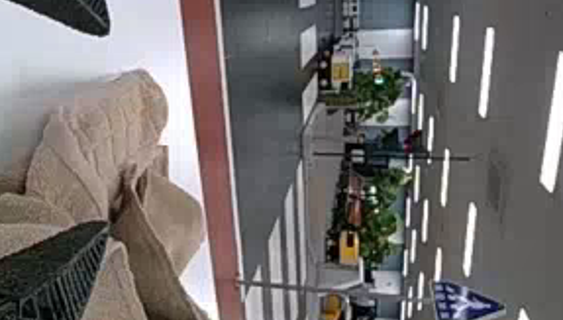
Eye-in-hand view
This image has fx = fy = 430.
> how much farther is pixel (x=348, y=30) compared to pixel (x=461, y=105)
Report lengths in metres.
6.40
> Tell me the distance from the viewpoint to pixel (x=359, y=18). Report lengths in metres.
13.75
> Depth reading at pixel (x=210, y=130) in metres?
2.91
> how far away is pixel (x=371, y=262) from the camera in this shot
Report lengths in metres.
10.42
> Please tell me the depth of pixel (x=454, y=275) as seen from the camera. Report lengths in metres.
7.92
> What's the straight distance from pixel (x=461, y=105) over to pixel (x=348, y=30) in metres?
7.28
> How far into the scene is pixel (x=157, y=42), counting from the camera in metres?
0.48
